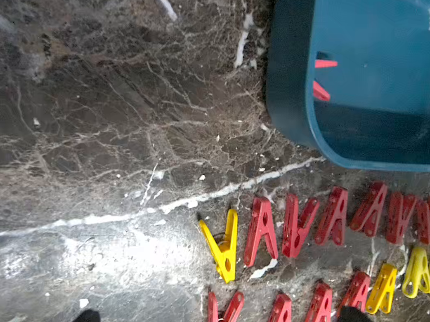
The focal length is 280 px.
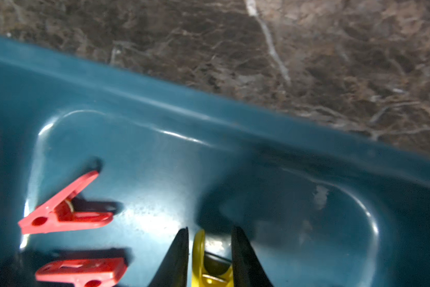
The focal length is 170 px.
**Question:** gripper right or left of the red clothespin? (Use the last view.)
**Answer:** Right

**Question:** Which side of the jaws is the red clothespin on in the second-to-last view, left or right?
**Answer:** Right

